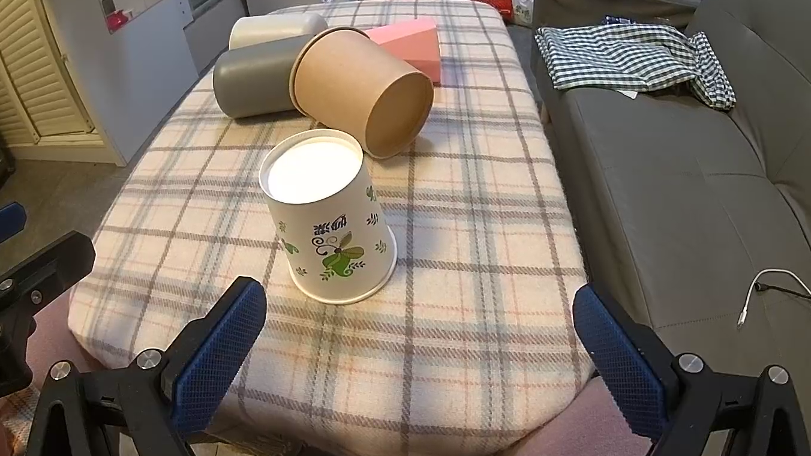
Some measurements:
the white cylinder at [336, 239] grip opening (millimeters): 55
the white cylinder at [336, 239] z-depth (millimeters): 175
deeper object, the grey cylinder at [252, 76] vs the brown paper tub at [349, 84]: grey cylinder
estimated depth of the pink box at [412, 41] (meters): 0.335
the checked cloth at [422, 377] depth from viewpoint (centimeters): 17.4
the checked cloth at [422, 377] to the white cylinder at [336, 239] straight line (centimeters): 8.6
